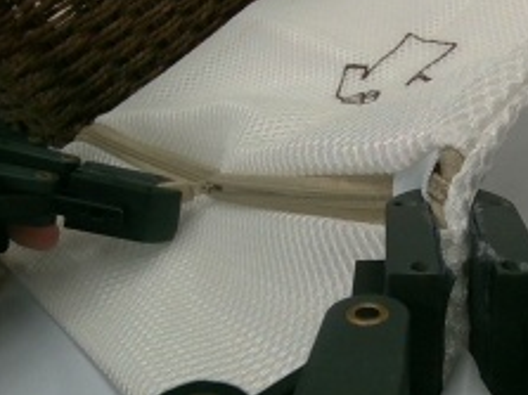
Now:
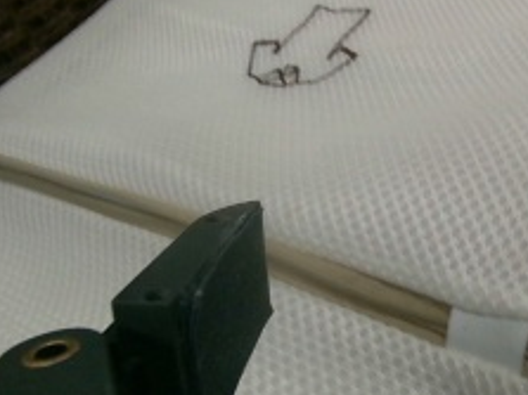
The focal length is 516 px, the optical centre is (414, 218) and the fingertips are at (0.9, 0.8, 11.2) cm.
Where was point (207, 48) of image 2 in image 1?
[305, 67]
